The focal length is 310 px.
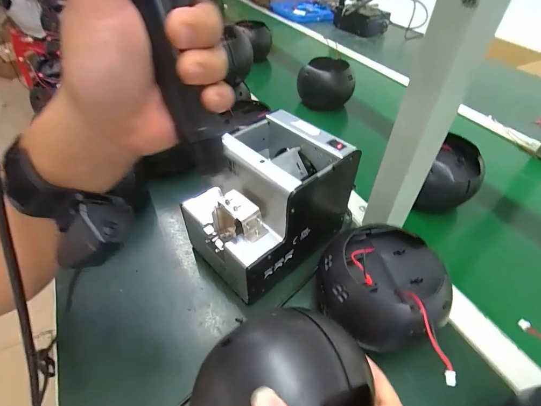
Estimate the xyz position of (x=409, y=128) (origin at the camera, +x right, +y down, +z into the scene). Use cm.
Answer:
(14.9, -7.9, 32.6)

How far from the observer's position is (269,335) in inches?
8.39

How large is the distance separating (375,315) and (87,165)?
0.887 feet

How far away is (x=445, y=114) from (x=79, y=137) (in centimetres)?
31.6

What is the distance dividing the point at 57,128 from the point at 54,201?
0.051 meters

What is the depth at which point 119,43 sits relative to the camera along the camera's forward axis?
157 mm

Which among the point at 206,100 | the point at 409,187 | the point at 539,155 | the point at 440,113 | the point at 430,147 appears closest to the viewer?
the point at 206,100

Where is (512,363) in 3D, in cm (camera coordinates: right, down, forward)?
(25.4, 16.9, 31.8)

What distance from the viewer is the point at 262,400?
160 mm

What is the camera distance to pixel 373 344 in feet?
0.975

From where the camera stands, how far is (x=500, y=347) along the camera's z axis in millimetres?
329

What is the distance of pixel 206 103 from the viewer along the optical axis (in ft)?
0.652

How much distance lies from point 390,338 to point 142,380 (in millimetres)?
250

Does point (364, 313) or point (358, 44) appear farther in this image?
point (358, 44)

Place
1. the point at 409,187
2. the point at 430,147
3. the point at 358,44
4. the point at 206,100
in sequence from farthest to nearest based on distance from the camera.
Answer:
the point at 358,44 → the point at 409,187 → the point at 430,147 → the point at 206,100

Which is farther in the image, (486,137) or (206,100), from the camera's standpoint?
(486,137)

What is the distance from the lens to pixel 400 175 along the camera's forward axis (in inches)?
14.11

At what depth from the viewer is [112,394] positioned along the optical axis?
0.301m

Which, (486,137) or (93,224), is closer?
(93,224)

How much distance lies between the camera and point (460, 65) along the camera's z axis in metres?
0.263

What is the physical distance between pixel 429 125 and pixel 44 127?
324 millimetres

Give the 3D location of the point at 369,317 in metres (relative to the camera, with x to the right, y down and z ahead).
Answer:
(0.094, 0.108, 0.288)

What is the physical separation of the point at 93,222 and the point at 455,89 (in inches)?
12.54
